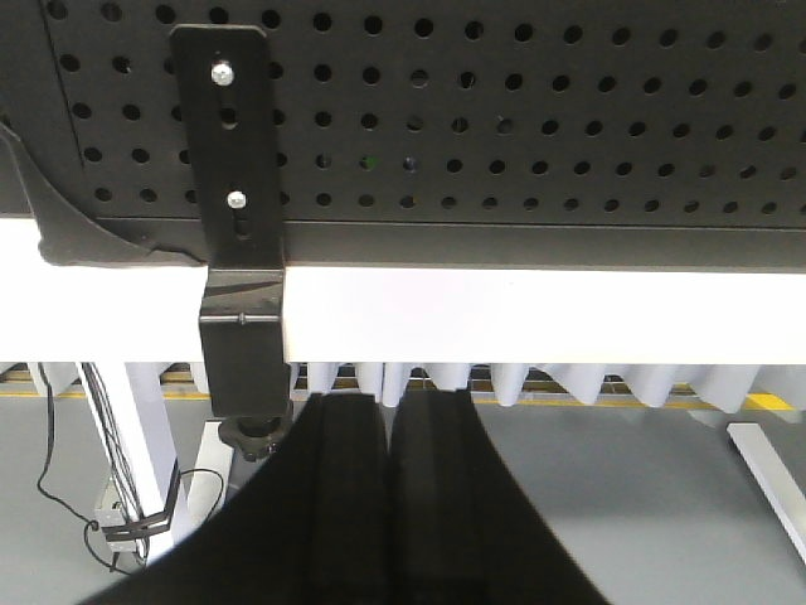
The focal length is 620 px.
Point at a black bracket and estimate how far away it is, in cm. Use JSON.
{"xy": [219, 59], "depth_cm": 20.5}
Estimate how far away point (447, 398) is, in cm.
10.4
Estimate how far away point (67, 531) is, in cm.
104.4
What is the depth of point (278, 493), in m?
0.079
